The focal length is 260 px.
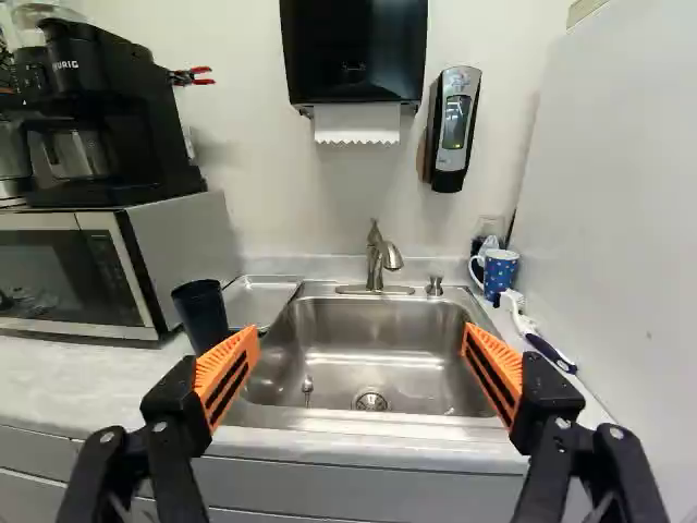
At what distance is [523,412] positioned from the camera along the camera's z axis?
0.376ft

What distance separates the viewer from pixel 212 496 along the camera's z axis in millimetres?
453

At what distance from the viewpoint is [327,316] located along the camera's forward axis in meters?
0.85

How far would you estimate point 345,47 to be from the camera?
51.6cm

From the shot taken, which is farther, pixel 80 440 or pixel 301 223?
pixel 301 223

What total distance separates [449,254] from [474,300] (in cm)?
18.8

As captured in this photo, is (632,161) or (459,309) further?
(459,309)

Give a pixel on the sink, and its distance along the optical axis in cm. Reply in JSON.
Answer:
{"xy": [327, 365], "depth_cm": 83.3}

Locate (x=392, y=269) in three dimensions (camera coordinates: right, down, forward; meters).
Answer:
(0.077, -0.010, 0.604)

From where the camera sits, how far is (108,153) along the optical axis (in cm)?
58.7

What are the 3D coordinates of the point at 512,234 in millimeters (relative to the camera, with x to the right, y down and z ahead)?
(470, -120, 798)

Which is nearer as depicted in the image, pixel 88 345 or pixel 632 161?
pixel 632 161

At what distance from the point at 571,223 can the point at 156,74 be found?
0.98m

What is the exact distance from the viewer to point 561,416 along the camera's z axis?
0.357ft

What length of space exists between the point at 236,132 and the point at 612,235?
38.05 inches

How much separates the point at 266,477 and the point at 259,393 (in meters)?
0.18

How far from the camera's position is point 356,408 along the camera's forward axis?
714 mm

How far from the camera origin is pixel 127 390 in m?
0.50
